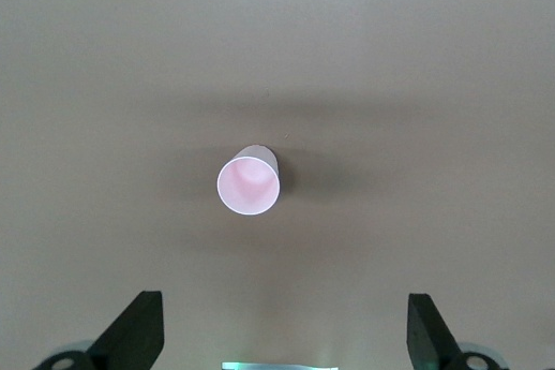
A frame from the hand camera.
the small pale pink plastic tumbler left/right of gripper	Left
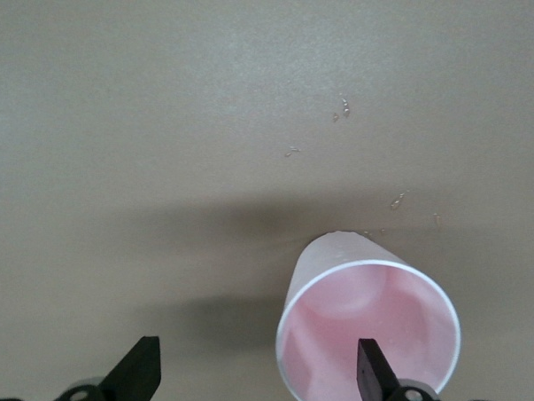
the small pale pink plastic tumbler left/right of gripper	Right
